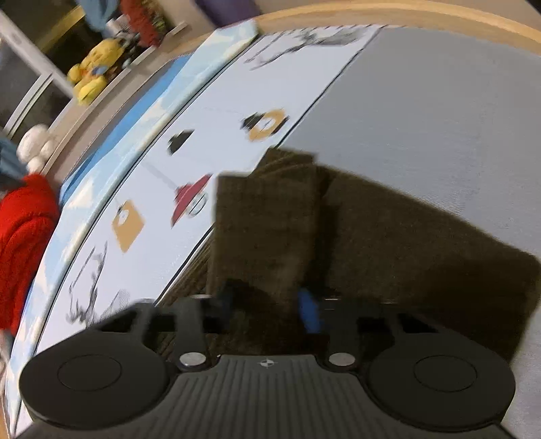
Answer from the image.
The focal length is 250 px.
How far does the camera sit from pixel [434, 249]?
approx. 13.6 cm
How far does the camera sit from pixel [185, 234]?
approx. 27.2 cm
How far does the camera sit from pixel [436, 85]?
approx. 19.6 cm
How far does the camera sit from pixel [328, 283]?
approx. 16.3 cm
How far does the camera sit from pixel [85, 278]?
approx. 36.5 cm
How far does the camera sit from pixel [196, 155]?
approx. 34.5 cm
